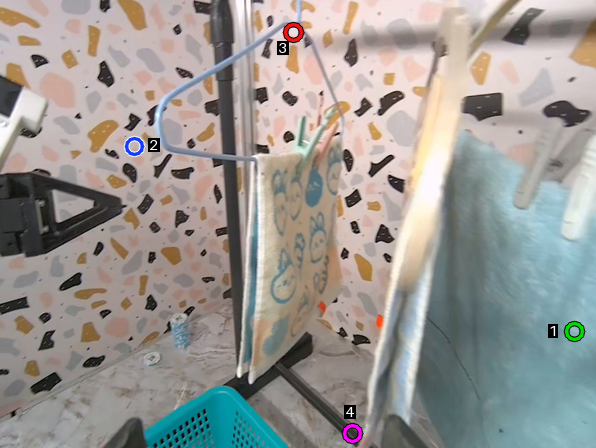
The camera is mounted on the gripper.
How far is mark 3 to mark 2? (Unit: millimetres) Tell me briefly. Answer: Just about 415 mm.
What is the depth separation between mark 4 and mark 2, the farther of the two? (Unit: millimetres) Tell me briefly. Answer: Depth difference is 130 mm.
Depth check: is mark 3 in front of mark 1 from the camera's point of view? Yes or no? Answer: No
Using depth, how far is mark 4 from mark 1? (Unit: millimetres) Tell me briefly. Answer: Just about 479 mm.
